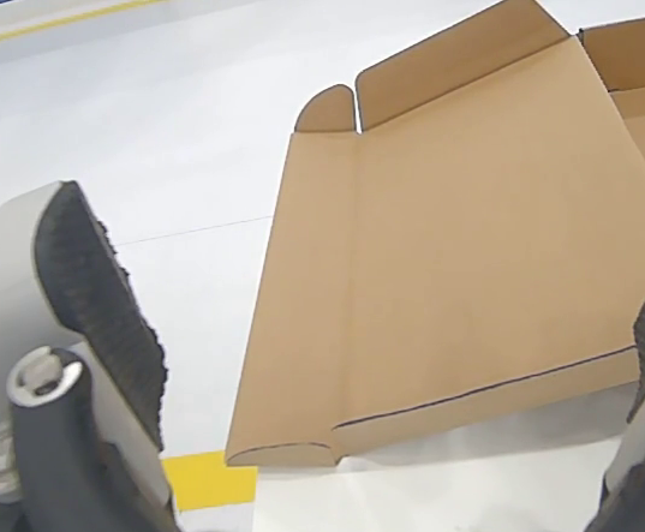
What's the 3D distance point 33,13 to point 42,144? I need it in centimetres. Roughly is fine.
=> 141 centimetres
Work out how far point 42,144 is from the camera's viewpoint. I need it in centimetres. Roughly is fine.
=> 195 centimetres
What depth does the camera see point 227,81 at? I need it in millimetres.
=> 1912 millimetres
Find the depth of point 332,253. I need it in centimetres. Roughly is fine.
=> 42 centimetres
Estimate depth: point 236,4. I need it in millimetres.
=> 2340 millimetres
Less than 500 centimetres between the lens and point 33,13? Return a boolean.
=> true
